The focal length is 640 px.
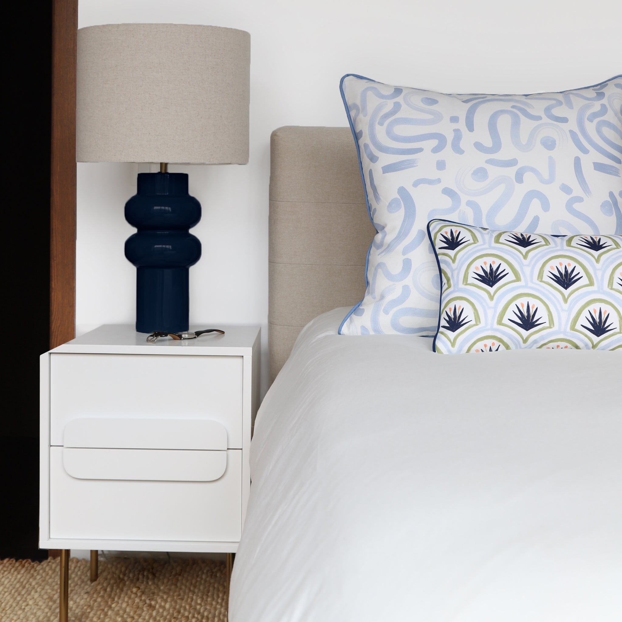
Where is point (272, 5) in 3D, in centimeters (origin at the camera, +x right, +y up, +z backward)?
(-10, 83, -174)

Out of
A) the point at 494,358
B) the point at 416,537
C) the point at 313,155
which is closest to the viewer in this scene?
the point at 416,537

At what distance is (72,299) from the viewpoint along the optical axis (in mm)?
1790

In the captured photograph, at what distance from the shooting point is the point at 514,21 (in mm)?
1767

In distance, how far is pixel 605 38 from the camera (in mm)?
1774

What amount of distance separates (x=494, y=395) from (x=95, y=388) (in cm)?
97

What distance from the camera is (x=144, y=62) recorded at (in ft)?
4.48

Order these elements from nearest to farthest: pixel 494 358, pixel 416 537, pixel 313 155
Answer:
pixel 416 537
pixel 494 358
pixel 313 155

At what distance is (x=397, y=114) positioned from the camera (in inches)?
49.2

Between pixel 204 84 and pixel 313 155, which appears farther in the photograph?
pixel 313 155

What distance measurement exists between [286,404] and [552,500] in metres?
0.56

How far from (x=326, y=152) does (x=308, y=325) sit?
18.6 inches

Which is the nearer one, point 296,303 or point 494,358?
point 494,358

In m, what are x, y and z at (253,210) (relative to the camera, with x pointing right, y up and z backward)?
(-0.16, 0.28, -1.79)

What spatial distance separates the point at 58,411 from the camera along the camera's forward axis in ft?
4.59

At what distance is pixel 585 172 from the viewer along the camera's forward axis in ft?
3.94

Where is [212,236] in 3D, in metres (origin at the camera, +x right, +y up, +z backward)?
(-0.28, 0.21, -1.79)

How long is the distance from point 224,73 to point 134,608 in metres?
1.26

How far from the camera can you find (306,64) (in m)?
1.76

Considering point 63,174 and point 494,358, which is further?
point 63,174

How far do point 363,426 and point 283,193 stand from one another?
110cm

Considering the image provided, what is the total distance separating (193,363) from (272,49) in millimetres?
919

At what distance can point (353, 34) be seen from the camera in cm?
176
